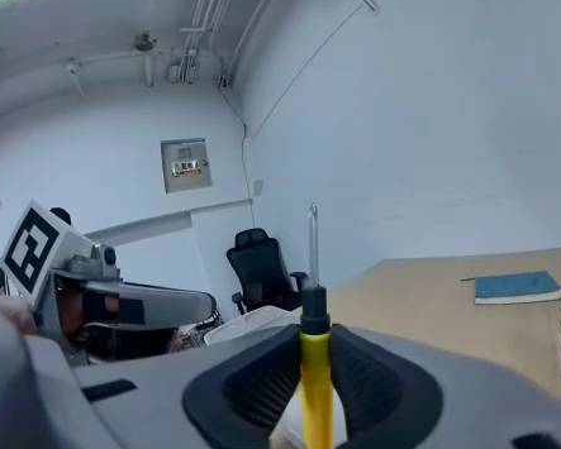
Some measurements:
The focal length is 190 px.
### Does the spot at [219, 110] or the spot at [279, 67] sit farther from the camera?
The spot at [219, 110].

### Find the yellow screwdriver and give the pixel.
[314, 382]

